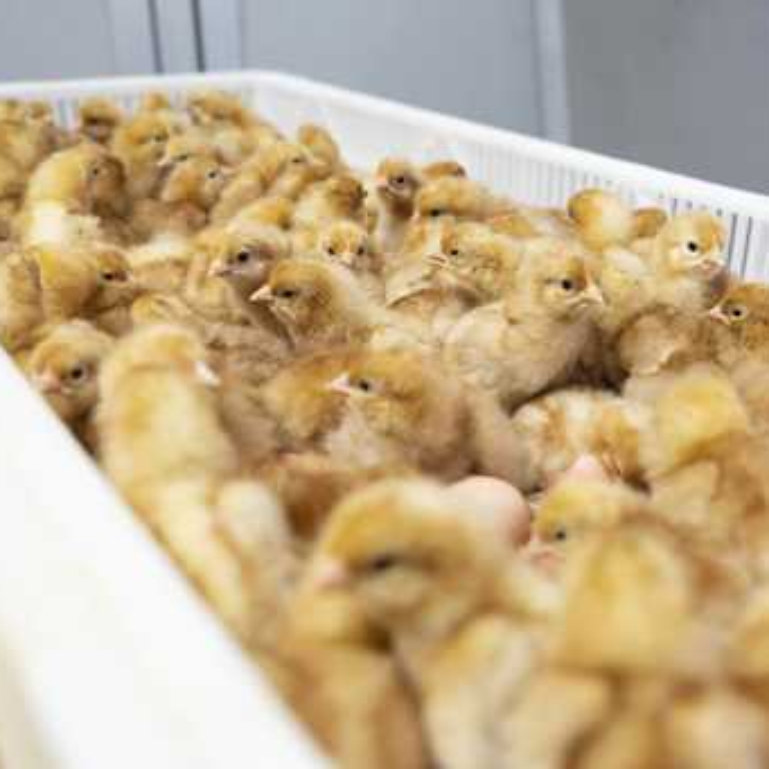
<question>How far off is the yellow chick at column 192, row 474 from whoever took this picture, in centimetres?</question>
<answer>~48.4 centimetres</answer>
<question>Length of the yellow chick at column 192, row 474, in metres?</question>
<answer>~0.092 metres</answer>
